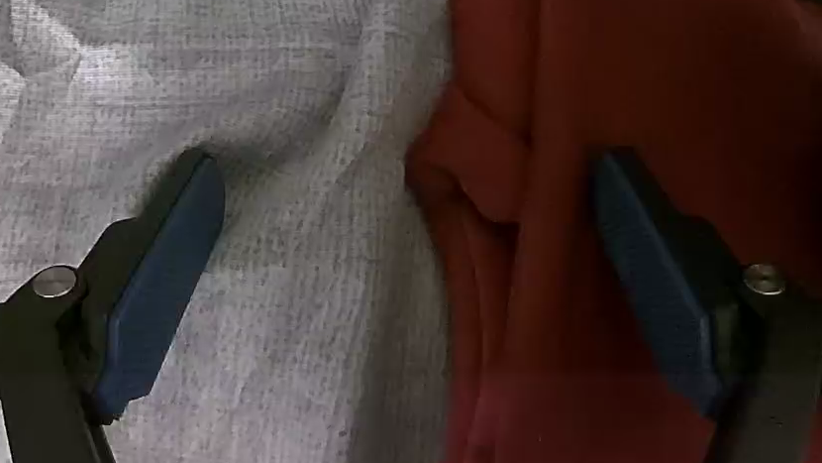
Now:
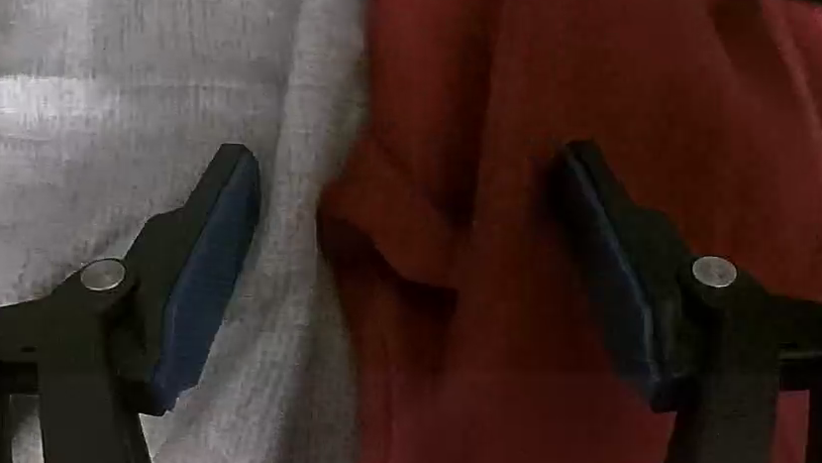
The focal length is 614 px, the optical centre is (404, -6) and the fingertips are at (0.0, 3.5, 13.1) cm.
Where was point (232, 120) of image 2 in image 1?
[321, 78]
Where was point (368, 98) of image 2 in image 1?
[451, 52]
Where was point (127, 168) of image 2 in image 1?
[219, 126]
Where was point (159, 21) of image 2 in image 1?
out of view
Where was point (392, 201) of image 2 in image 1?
[477, 144]
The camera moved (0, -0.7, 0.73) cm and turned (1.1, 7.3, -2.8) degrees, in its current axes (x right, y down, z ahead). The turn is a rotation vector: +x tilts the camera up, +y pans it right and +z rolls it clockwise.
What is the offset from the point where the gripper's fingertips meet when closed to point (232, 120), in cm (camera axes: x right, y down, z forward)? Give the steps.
Match in image 1: (321, 78)
Lens distortion: too large to triangulate
Depth ≈ 12.4 cm
Right of the camera ≈ -3.6 cm
Down from the camera ≈ 2.7 cm
Offset = (right, down, depth) - fingertips = (-3.6, 2.7, 12.4) - (0.0, 3.5, 13.1) = (-3.6, -0.8, -0.7) cm
Between the fingers? maybe
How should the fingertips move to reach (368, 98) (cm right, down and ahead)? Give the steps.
Match in image 1: (451, 52)
Lens distortion: small
With the camera's turn undone = (451, 52) rotated by (-1.1, -7.3, 2.8) degrees = (370, 64)
Shift in y = 64 - 98 = -34 px
Pixels from centre = 64 - (-6) = 70 px
Depth = (focal length * move down - pixels from centre * move ahead) / shift = (614 * (-0.7) - 70 * 0.73) / (-34) = (-429.8 - 51.1) / (-34) = -480.9 / (-34) = 14.1 cm
Right of the camera = (x - centre x) * depth / focal length = (368 - 404) * 14.1 / 614 = -0.8 cm
Down from the camera = (y - centre y) * depth / focal length = (98 - (-6)) * 14.1 / 614 = 2.4 cm
Offset = (right, down, depth) - fingertips = (-0.8, 2.4, 14.1) - (0.0, 3.5, 13.1) = (-0.8, -1.1, 1.0) cm
Between the fingers? maybe
